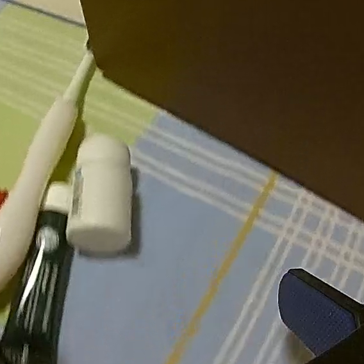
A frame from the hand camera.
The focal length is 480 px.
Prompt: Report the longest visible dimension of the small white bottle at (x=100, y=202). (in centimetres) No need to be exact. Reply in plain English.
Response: The longest visible dimension of the small white bottle at (x=100, y=202) is 5 centimeters.

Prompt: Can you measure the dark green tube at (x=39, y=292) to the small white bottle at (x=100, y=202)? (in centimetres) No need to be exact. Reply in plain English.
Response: The 3D distance between the dark green tube at (x=39, y=292) and the small white bottle at (x=100, y=202) comes to 5 centimeters.

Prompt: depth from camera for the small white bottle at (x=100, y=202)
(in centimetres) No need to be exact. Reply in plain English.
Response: The small white bottle at (x=100, y=202) appears at a camera distance of 20 centimeters.

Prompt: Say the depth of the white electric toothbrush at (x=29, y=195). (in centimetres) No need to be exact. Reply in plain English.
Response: The white electric toothbrush at (x=29, y=195) has a depth from the camera of 21 centimeters.

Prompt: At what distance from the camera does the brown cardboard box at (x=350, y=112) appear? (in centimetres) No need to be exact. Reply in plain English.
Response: In this image, the depth of the brown cardboard box at (x=350, y=112) is roughly 16 centimeters.

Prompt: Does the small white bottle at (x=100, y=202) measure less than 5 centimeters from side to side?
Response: Yes.

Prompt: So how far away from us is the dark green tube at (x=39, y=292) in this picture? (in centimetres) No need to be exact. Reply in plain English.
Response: From the lens, the dark green tube at (x=39, y=292) is about 19 centimeters away.

